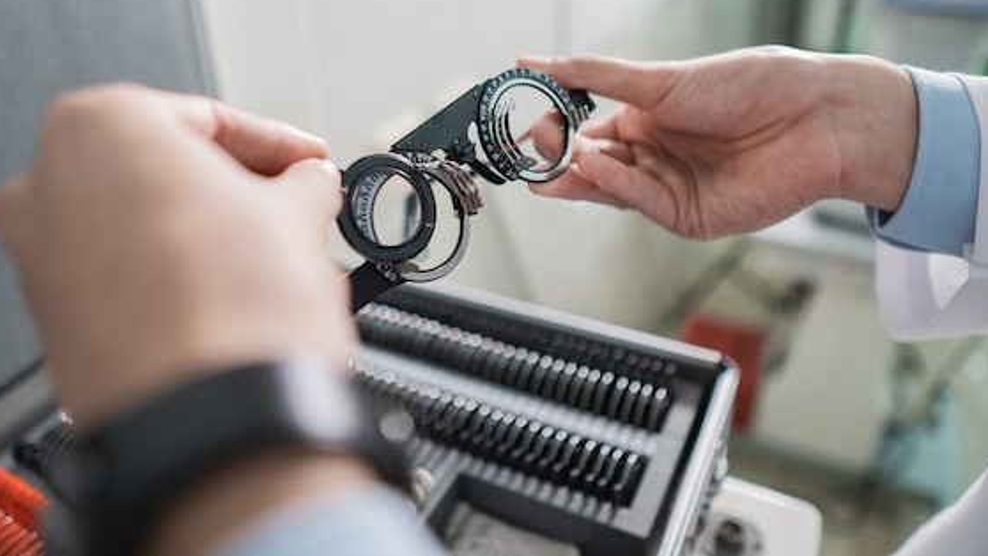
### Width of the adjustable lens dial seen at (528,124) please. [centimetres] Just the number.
4.7

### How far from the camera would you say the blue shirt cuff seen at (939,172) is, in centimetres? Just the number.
49.5

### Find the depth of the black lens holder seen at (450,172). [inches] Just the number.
15.9

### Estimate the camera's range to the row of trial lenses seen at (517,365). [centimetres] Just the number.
49.9

